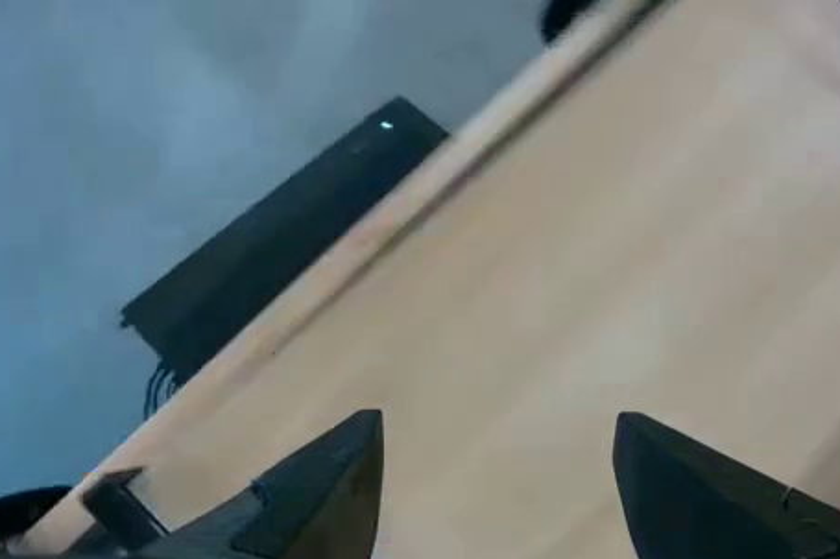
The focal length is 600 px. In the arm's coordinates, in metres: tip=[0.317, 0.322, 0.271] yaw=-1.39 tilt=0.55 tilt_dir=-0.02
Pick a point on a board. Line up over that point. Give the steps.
Board: at (656, 277)
Where the gripper would land: (442, 448)
Gap right in the image: about 0.095 m
Gap up in the image: about 0.073 m
Image right, in the arm's axes = (cos(yaw), sin(yaw)) = (cos(-1.39), sin(-1.39)) = (0.180, -0.984)
Image up, in the arm's axes = (-sin(yaw), cos(yaw)) = (0.984, 0.180)
Move = gap right * image right + gap up * image up = 0.095 * (0.180, -0.984) + 0.073 * (0.984, 0.180) = (0.089, -0.080) m
New position = tip + move = (0.317, 0.322) + (0.089, -0.080) = (0.406, 0.242) m
Distance to move = sqrt(0.089^2 + (-0.080)^2) = 0.120 m
Lined up before moving (within 0.02 m)? 0.120 >= 0.02, so no
